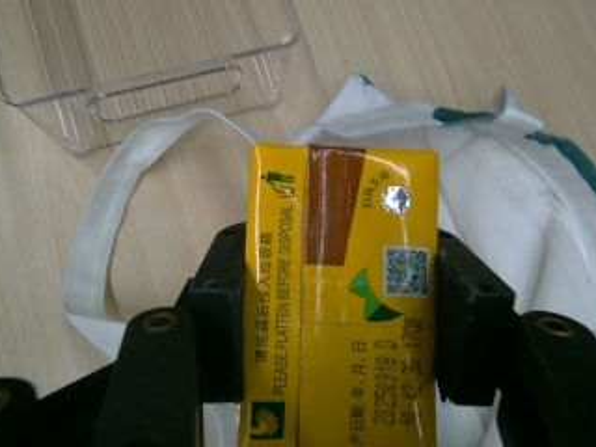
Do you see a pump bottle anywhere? No
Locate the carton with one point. <341, 287>
